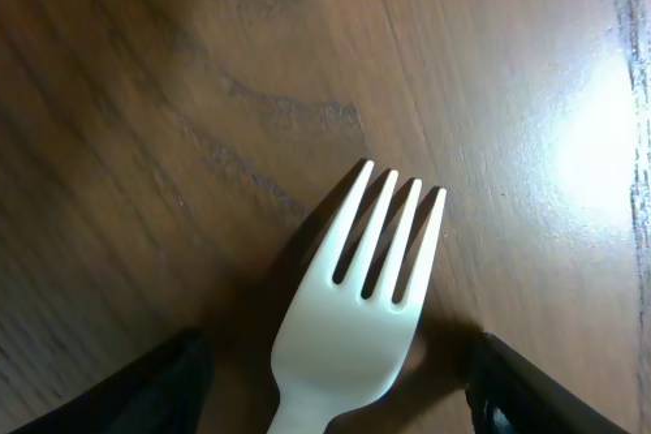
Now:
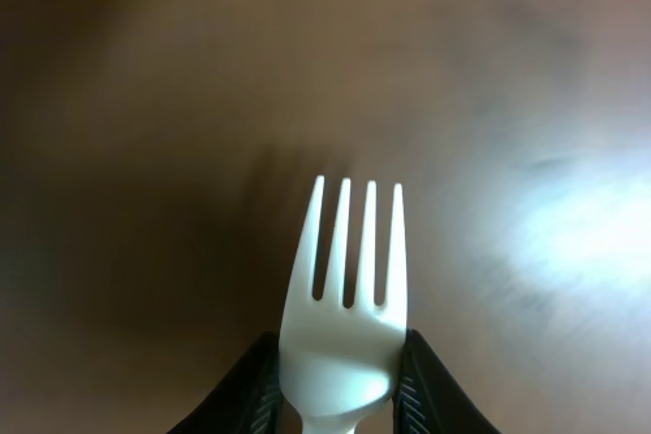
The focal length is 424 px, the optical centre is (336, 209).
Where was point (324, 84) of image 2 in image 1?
[115, 243]
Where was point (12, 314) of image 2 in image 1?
out of view
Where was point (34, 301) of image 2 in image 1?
out of view
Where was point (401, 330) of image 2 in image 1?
on the gripper
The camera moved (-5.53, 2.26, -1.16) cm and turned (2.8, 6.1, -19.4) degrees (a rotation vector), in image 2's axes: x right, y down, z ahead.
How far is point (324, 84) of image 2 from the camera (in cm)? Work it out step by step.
Match in image 1: (115, 243)
Lens distortion: small
Without the rotation = (115, 243) rotated by (-2.8, -6.1, 19.4) degrees = (52, 178)
Shift in x = 52 - 324 = -272 px
Pixels from centre = 52 - 336 = -284 px
Depth = (focal length * move right - pixels from centre * move ahead) / shift = (424 * (-5.53) - (-284) * (-1.16)) / (-272) = (-2344.72 - 329.44) / (-272) = -2674.16 / (-272) = 9.8 cm
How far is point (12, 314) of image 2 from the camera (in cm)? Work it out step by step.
Match in image 1: out of view, so can't triangulate
Estimated depth ≈ 11.3 cm
